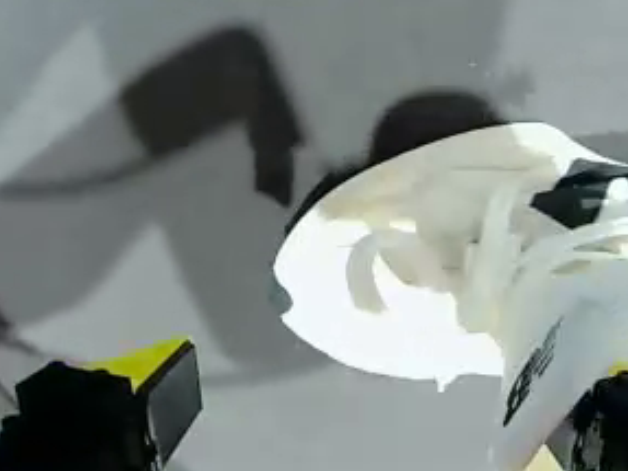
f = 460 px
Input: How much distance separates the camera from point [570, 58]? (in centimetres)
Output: 18.8 centimetres
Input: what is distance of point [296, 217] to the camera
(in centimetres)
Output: 24.4 centimetres
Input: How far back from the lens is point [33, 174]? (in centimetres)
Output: 28.5 centimetres
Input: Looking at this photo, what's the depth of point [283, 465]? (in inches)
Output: 11.7 inches
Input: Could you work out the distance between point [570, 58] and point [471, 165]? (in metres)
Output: 0.074 metres
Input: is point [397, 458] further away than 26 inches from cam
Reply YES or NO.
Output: NO
